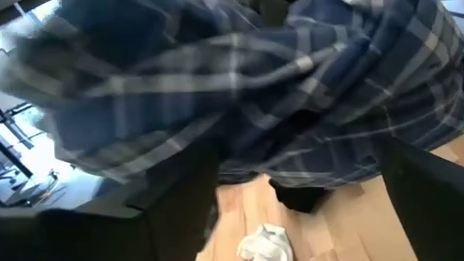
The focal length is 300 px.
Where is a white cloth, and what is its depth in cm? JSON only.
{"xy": [264, 248], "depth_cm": 50.1}
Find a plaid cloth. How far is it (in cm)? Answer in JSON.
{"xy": [340, 73], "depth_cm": 10.6}
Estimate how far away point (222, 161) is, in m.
0.105
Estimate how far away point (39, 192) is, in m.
3.566
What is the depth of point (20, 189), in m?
3.656
